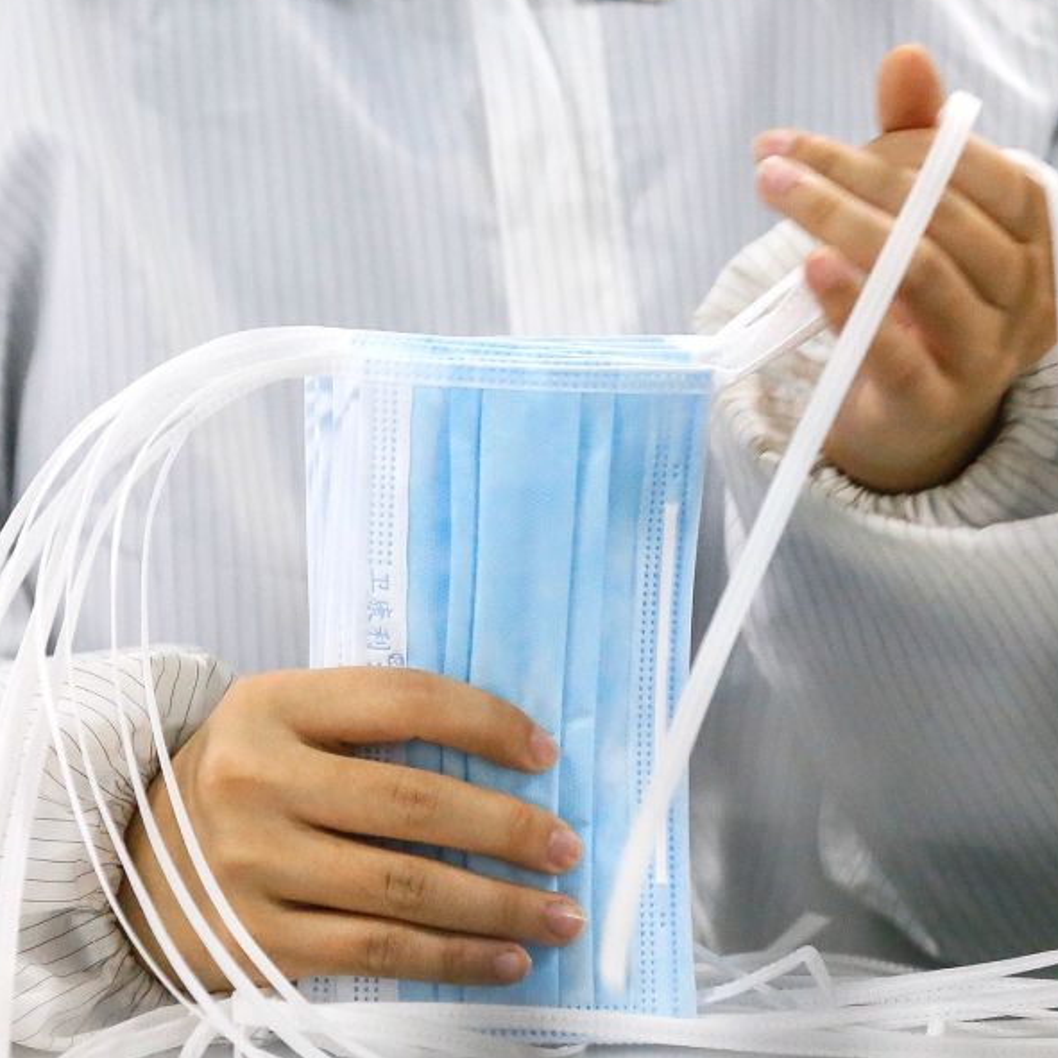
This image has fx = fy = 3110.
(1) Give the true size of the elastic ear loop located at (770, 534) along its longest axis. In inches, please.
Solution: 8.3 in
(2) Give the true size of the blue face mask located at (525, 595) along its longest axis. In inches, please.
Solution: 6.6 in
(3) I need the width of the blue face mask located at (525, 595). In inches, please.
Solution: 3.7 in
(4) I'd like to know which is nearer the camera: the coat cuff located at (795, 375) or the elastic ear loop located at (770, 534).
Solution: the elastic ear loop
